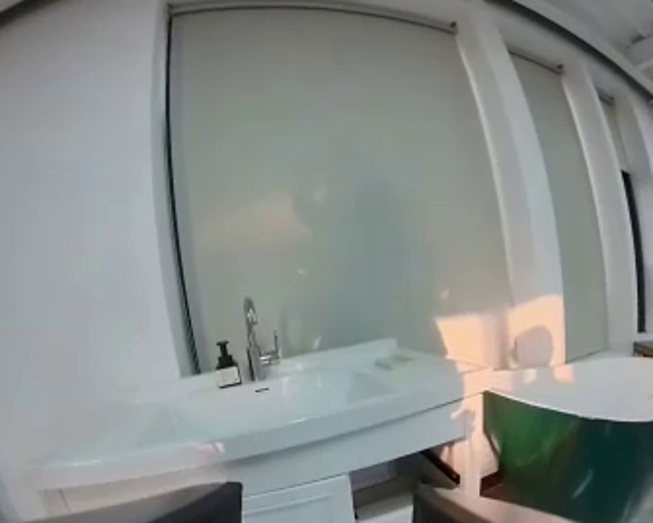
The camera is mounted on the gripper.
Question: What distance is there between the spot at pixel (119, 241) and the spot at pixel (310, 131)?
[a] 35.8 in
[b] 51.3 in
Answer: a

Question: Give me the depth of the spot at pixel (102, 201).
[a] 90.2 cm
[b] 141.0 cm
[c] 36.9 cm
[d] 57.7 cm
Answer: a

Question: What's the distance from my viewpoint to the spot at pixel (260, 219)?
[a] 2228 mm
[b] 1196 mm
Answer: b

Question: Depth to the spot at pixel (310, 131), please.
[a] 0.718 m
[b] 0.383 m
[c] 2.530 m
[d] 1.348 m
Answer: d

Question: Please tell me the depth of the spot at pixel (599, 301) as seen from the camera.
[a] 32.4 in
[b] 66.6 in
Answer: b

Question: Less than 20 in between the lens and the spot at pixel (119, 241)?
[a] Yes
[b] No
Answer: b

